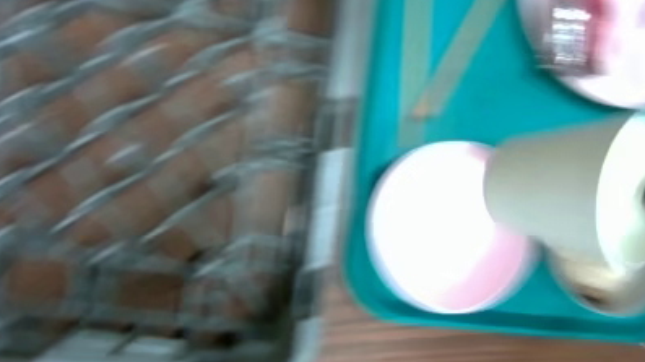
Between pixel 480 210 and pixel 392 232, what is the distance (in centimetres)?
6.7

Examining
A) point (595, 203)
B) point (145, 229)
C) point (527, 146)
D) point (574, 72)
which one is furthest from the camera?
point (574, 72)

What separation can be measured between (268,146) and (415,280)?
0.139 metres

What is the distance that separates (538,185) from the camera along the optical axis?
29.3 centimetres

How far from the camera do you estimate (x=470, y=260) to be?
0.363 meters

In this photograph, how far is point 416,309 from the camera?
0.386m

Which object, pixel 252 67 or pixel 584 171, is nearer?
pixel 584 171

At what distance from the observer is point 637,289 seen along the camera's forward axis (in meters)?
0.388

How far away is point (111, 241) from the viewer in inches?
14.17

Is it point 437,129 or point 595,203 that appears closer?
point 595,203

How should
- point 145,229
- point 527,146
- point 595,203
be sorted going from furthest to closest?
point 145,229 → point 527,146 → point 595,203

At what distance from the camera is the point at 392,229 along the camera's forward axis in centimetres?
35.6

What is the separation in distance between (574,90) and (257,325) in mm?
312

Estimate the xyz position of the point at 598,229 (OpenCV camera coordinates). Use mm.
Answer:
(139, 24, 248)

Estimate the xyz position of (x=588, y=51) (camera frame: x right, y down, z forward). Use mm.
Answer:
(207, -102, 393)

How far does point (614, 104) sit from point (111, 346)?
1.311ft

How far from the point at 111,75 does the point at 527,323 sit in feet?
1.145

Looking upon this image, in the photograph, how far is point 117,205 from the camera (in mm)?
363

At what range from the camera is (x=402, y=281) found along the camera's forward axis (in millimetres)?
349

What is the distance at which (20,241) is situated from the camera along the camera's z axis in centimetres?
35.2

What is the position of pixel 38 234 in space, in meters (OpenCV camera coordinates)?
(-0.176, 0.034, 0.353)

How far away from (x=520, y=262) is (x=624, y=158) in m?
0.128
